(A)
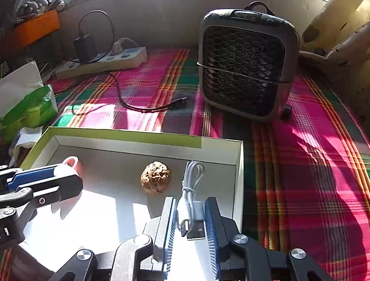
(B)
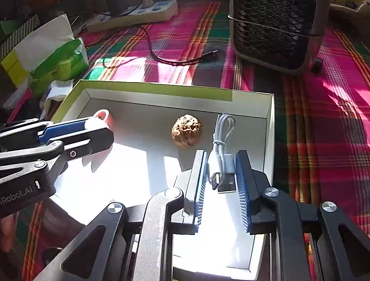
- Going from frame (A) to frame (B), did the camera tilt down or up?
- down
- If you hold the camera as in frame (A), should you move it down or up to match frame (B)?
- down
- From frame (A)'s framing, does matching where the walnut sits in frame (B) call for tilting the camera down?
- yes
